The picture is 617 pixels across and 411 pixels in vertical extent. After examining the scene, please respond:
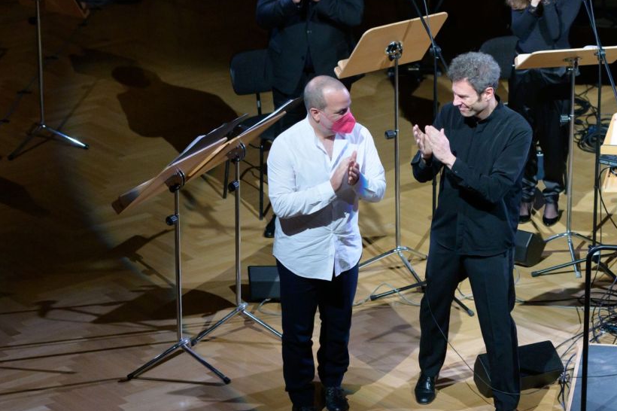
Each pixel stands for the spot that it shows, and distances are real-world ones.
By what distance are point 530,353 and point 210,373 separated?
1454 millimetres

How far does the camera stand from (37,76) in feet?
53.2

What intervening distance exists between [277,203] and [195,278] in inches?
133

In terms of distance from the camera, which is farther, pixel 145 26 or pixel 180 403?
pixel 145 26

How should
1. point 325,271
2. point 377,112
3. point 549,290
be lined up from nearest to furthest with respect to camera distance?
point 325,271 < point 549,290 < point 377,112

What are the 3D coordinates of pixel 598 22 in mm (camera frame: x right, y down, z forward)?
(1938, -1224, 15539)

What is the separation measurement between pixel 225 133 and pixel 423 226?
3.65 metres

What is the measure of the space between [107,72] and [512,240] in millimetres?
7561

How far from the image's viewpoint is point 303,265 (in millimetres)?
9072

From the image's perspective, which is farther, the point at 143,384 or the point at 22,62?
the point at 22,62

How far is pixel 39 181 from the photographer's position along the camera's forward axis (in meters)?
14.2

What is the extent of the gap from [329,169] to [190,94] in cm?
697

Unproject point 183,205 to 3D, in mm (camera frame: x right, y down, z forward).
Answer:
(-735, -2, 13735)

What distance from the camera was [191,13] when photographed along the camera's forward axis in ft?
58.7

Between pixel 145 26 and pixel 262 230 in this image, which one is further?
pixel 145 26

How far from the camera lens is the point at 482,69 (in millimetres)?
8918

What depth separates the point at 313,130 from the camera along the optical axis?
912cm

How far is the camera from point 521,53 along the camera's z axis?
12784mm

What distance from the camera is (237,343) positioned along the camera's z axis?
11.1 meters

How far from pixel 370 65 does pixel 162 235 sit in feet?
7.23

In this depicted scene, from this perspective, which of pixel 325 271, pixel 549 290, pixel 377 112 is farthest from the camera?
pixel 377 112

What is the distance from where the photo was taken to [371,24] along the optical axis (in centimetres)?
1771

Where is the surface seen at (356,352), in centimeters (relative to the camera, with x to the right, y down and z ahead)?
(22, 69, 1089)
